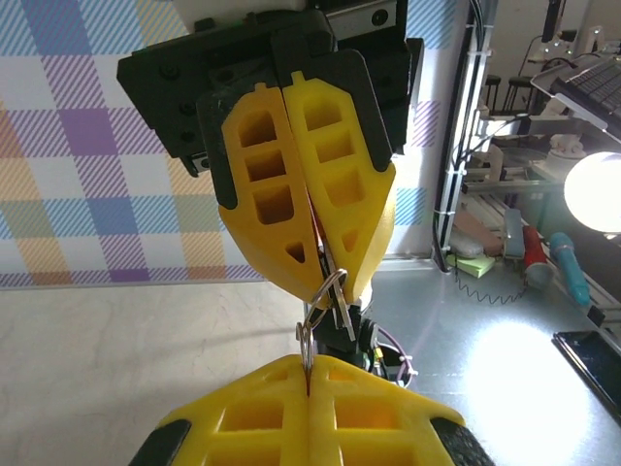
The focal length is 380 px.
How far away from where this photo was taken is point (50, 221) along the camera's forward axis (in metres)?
0.791

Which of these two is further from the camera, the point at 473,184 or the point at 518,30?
the point at 518,30

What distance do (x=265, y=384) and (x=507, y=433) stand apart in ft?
1.822

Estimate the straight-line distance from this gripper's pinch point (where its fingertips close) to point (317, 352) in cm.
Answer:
46.0

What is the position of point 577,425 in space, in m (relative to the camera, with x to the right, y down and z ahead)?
(0.366, 0.257, 0.506)

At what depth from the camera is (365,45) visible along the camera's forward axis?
13.9 cm

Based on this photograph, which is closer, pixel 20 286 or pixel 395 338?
pixel 395 338

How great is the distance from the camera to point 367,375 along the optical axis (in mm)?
80

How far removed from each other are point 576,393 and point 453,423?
0.643 meters

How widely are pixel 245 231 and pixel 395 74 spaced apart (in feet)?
0.292

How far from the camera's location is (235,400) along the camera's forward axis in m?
0.070

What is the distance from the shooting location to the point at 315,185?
105 mm

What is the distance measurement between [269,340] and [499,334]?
0.393 m

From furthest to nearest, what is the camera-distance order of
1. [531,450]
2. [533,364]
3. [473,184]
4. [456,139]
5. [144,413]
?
[473,184], [456,139], [533,364], [144,413], [531,450]

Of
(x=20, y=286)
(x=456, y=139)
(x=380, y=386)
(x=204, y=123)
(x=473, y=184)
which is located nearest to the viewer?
(x=380, y=386)

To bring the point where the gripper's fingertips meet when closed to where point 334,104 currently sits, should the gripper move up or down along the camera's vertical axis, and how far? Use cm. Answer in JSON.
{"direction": "up", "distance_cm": 7.2}

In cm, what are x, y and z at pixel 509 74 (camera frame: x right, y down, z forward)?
(200.3, -156.5, 369.0)

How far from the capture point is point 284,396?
2.81 inches

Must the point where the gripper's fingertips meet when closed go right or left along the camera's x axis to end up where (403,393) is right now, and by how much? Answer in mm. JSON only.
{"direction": "right", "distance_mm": 18}

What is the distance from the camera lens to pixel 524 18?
11.335ft

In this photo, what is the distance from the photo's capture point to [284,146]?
0.349ft

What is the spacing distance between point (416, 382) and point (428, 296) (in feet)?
0.698

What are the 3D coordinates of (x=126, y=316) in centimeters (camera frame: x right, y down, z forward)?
(-33.1, 15.3, 70.3)

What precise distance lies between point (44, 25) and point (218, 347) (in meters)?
0.599

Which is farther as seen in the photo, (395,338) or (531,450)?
(395,338)

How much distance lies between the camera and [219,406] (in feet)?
0.223

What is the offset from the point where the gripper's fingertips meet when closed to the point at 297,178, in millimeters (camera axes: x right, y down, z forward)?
(-3, -51, 12)
